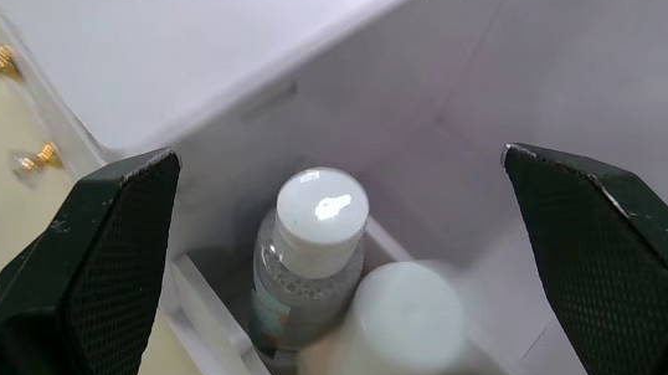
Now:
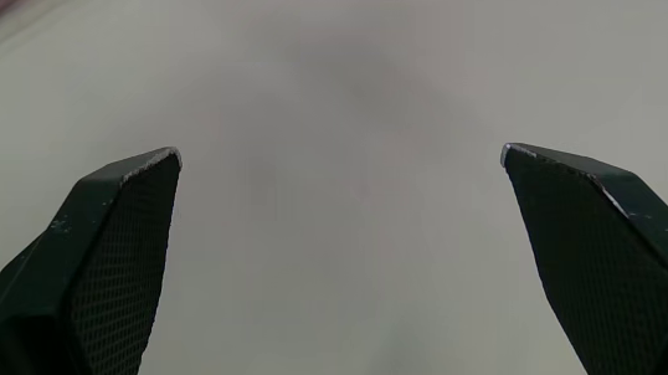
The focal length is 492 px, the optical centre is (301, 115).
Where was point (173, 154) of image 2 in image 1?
on the gripper
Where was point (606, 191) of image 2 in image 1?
on the gripper
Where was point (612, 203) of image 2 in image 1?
on the gripper
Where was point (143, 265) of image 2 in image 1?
on the gripper
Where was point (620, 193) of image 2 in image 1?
on the gripper
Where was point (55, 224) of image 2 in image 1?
on the gripper
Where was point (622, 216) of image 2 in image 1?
on the gripper
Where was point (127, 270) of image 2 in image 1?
on the gripper
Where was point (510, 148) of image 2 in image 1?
on the gripper
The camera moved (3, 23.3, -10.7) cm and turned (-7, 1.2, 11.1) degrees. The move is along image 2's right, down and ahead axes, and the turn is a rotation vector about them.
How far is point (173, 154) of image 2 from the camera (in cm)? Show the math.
In image 1: it moves with the camera, so can't triangulate
Depth ≈ 9.9 cm
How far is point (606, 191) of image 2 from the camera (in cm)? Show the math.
In image 1: it moves with the camera, so can't triangulate
Depth ≈ 7.0 cm
